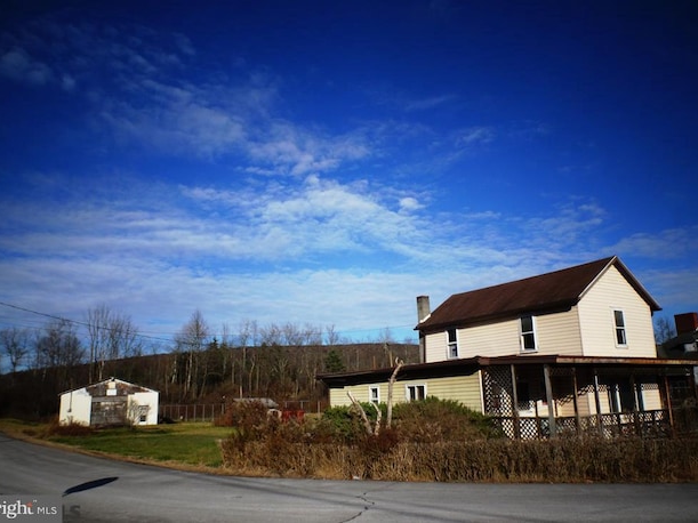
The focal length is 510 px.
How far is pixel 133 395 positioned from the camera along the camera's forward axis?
48.9 m

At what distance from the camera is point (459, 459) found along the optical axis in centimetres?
1320

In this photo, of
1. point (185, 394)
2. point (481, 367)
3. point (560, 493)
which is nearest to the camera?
point (560, 493)

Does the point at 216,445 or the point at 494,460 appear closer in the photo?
the point at 494,460

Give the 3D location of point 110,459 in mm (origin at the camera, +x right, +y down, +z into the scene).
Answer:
(-10211, 8485, 21543)

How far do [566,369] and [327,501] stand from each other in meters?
16.7

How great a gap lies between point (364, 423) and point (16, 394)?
71.4 m

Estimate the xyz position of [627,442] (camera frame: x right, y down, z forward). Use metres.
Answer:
(6.87, 4.47, 12.58)

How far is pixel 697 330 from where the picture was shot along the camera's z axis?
2077 inches

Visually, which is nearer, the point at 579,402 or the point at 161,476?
the point at 161,476

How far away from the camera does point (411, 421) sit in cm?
1596

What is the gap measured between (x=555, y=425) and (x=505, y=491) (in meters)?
10.4

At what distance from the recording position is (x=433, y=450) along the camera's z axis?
44.1ft

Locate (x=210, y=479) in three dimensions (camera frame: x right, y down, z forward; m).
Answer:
(-4.00, 6.30, 14.61)

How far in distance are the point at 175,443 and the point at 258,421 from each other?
48.7ft

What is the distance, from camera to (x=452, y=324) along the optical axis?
3081cm

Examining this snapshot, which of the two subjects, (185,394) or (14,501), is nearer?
(14,501)

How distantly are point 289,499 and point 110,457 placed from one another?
15412mm

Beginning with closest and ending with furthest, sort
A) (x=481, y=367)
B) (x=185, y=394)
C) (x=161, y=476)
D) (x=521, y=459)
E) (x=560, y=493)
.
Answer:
(x=560, y=493) < (x=521, y=459) < (x=161, y=476) < (x=481, y=367) < (x=185, y=394)

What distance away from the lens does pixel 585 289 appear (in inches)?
980

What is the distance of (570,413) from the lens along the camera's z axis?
80.2ft

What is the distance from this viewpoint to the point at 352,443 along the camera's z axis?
15188 mm

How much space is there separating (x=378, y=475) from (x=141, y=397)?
42114 millimetres
